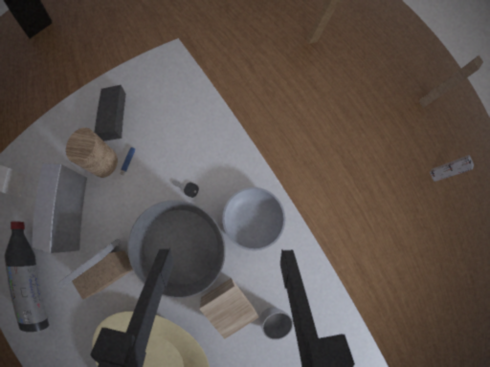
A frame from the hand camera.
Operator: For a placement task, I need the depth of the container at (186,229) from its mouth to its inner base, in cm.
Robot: about 4.7 centimeters
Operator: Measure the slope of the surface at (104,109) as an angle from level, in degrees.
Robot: about 0 degrees
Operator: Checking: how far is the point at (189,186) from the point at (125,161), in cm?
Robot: about 11.5 centimeters
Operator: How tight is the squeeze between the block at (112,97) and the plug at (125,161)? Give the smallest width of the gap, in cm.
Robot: about 2.8 centimeters
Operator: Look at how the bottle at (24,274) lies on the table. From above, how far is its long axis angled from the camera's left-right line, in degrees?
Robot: about 81 degrees
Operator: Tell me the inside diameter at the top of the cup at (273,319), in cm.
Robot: about 4.3 centimeters
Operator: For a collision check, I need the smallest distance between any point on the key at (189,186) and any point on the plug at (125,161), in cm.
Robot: about 8.0 centimeters
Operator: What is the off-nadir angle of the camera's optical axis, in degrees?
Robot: about 15 degrees
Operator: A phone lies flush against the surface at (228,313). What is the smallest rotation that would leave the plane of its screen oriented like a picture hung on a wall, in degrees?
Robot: about 90 degrees
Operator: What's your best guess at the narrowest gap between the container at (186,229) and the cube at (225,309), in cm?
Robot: about 1.6 centimeters
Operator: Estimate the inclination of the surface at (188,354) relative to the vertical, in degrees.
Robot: about 68 degrees
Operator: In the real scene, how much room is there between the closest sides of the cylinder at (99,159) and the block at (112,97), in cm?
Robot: about 1.3 centimeters
